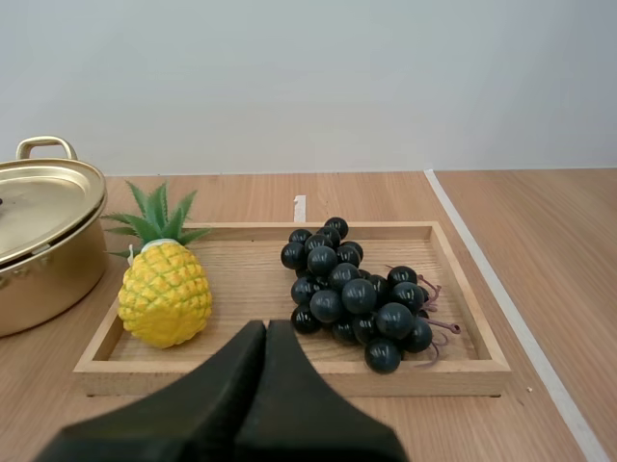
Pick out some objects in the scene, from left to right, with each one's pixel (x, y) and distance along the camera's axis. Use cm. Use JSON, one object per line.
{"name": "gold metal pot", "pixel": [52, 243], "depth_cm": 25.4}
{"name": "yellow toy pineapple", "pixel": [165, 298], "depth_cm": 22.3}
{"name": "wooden tray", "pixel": [247, 276], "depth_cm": 31.3}
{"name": "black grape bunch", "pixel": [388, 317], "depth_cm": 21.4}

